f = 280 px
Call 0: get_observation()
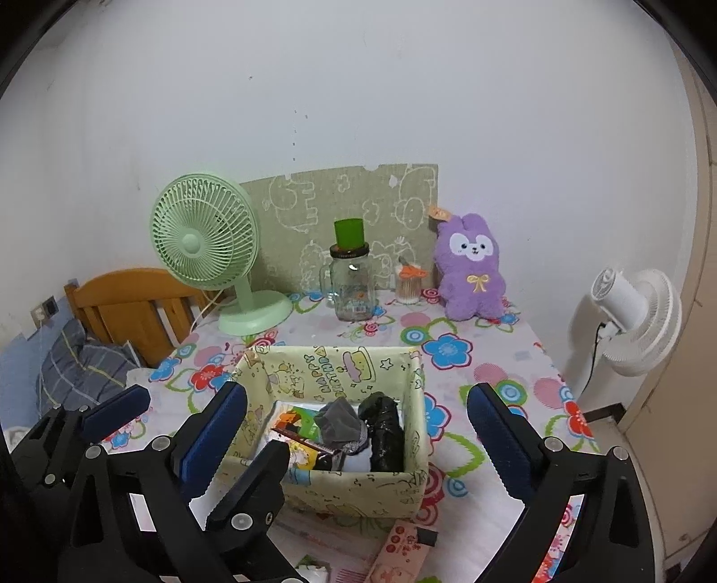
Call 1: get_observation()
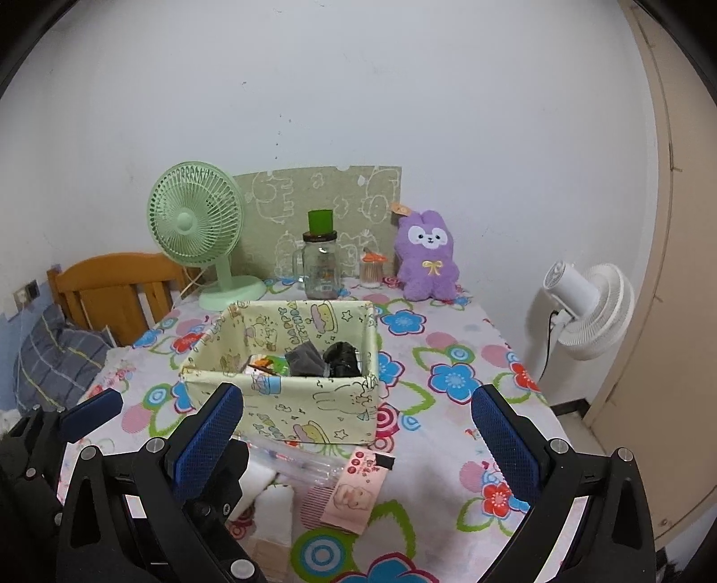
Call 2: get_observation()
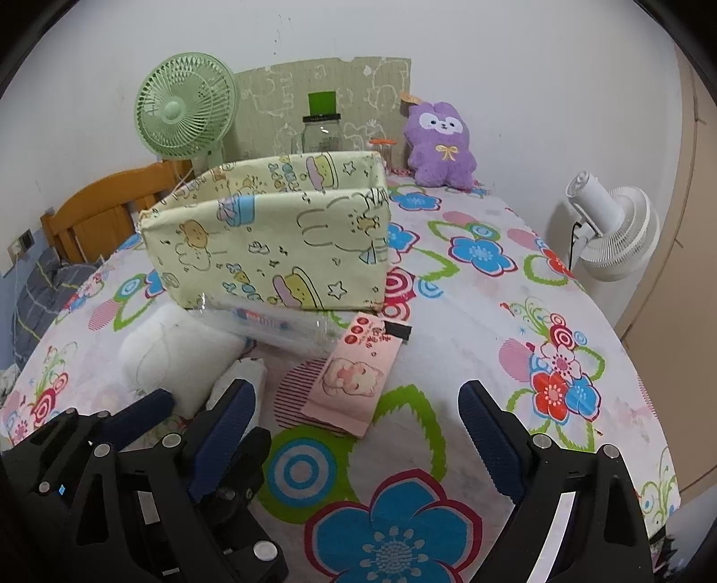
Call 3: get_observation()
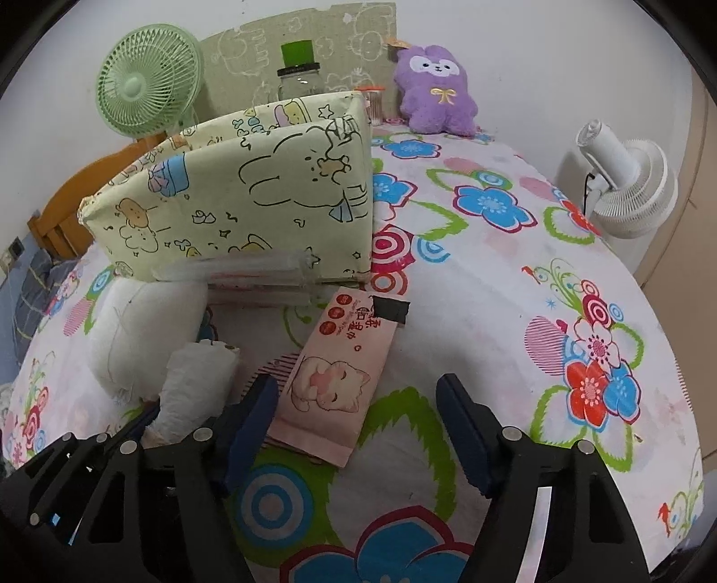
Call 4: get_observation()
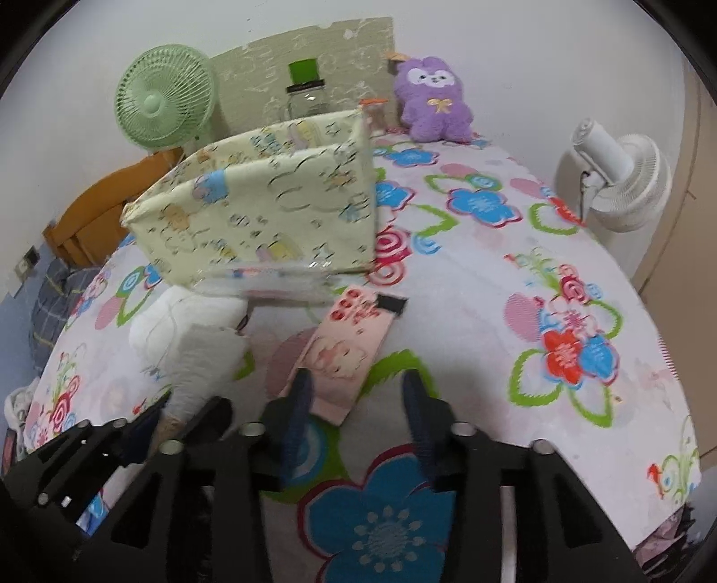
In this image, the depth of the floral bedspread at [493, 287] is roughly 18 cm.
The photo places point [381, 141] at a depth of 45 cm.
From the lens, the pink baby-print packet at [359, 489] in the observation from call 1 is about 21 cm away.
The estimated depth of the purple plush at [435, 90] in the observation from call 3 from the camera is 34 cm.
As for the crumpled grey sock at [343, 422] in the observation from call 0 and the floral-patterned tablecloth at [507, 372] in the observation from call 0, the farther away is the floral-patterned tablecloth.
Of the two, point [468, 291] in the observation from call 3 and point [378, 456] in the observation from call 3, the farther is point [468, 291] in the observation from call 3.
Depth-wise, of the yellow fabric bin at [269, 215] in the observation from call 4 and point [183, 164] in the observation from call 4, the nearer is the yellow fabric bin at [269, 215] in the observation from call 4.
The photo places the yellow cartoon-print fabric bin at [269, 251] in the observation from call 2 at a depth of 18 cm.
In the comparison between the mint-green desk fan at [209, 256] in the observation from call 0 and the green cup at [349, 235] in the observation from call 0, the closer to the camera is the mint-green desk fan.
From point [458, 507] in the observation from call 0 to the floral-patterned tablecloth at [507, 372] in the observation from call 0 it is 22 cm.
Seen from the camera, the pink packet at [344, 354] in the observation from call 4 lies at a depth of 15 cm.
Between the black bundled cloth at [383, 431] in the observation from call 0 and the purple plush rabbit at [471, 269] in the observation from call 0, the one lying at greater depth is the purple plush rabbit.
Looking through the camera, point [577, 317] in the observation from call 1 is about 56 cm away.
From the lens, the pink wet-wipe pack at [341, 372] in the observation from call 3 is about 12 cm away.
